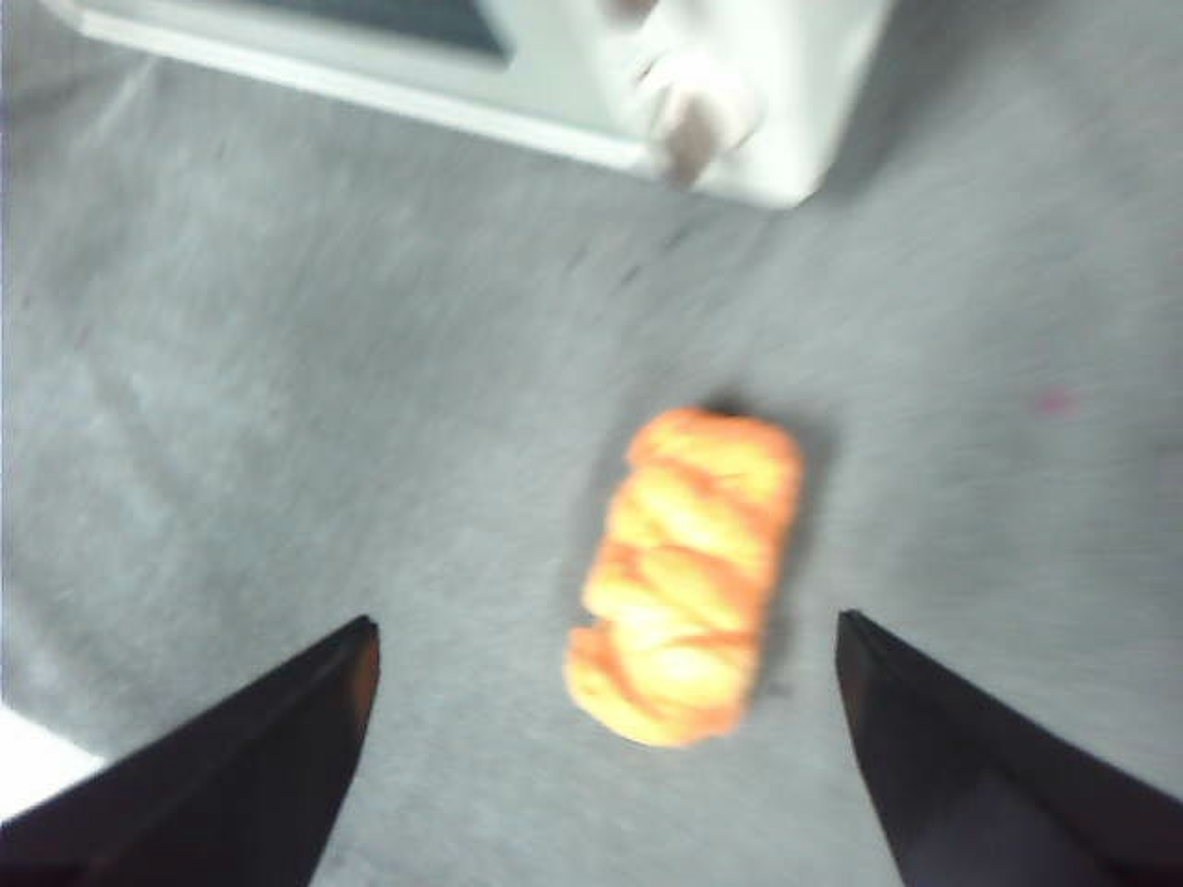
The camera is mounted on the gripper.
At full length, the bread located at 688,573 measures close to 4.2 inches.
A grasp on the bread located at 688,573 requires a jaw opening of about 2.3 inches.
